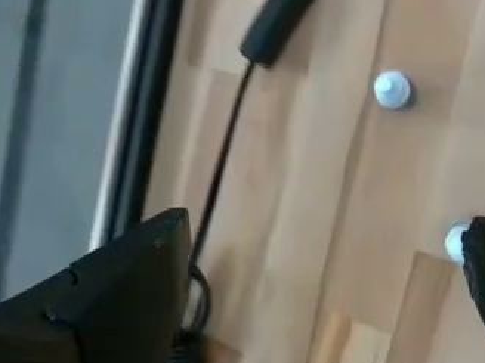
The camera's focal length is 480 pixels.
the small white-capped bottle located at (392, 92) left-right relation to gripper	Right.
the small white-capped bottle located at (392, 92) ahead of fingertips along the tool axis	0.148 m.
